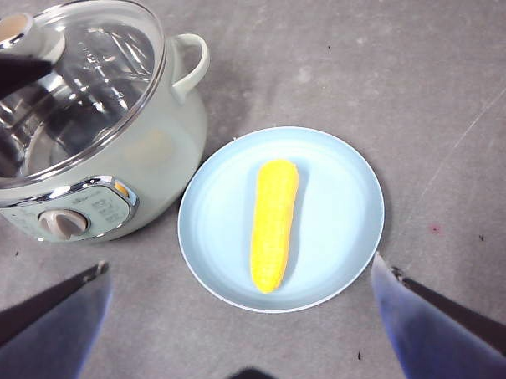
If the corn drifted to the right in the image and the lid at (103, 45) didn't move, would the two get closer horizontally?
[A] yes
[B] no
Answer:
[B]
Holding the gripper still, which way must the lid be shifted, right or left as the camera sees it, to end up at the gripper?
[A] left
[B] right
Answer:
[B]
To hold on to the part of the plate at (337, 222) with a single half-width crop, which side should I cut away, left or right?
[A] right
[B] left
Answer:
[B]
